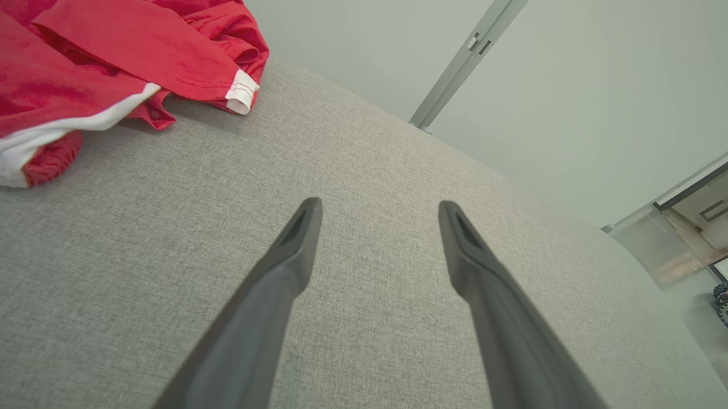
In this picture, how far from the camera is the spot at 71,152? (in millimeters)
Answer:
161mm
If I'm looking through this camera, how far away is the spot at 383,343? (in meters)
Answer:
0.197m
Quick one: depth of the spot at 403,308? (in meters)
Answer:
0.218m
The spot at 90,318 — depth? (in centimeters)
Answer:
13.6cm
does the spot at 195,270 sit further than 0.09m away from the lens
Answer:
yep
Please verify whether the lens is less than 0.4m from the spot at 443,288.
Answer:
yep
